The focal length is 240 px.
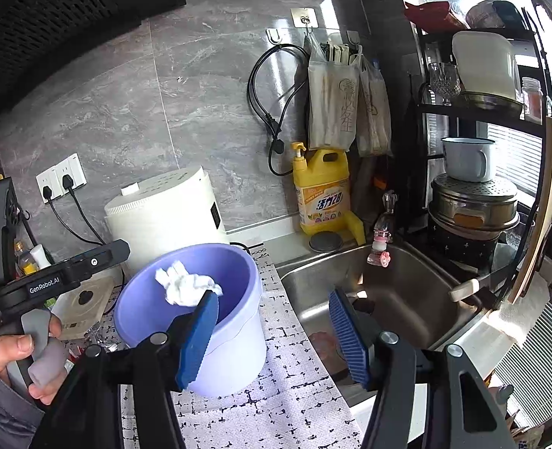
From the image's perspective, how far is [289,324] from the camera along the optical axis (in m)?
0.395

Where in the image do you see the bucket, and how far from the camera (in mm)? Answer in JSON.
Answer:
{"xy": [234, 336], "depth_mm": 210}

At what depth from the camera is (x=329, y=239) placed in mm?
585

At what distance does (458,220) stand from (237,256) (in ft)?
1.353

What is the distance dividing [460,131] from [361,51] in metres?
0.328

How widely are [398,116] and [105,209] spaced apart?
0.678 meters

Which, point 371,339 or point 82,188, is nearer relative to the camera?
point 371,339

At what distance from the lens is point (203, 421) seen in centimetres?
23.6

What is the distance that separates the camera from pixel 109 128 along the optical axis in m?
0.439

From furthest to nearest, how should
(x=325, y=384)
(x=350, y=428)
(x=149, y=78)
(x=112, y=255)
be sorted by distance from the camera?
1. (x=149, y=78)
2. (x=325, y=384)
3. (x=350, y=428)
4. (x=112, y=255)

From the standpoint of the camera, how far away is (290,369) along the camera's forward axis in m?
0.303

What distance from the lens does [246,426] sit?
9.03 inches

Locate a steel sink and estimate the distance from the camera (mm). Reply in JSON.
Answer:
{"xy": [388, 294], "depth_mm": 554}

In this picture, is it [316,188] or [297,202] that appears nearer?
[316,188]

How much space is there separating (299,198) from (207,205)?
0.257 metres

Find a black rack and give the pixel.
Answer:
(478,118)

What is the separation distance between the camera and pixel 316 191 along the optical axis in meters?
0.567

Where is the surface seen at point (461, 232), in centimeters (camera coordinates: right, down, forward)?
(36.5, 1.2, 36.0)

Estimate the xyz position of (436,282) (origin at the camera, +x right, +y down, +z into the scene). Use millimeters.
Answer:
(341, 120, 408)

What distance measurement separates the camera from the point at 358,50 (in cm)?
45.2
